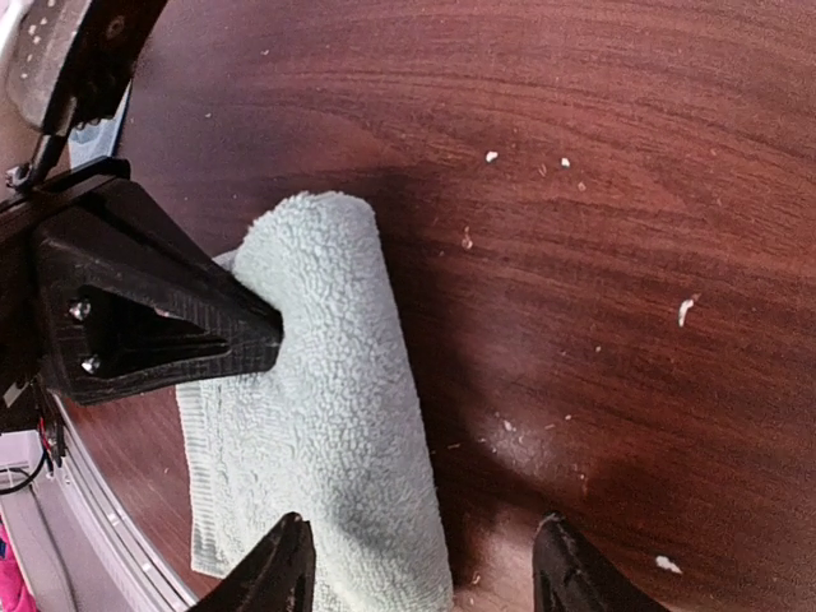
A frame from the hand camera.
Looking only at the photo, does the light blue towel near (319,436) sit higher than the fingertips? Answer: Yes.
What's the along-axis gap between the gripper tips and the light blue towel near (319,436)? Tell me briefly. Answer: 22 mm forward.
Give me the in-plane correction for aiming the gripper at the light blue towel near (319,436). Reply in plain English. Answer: 27 mm to the left and 12 mm up to line up with the light blue towel near (319,436).
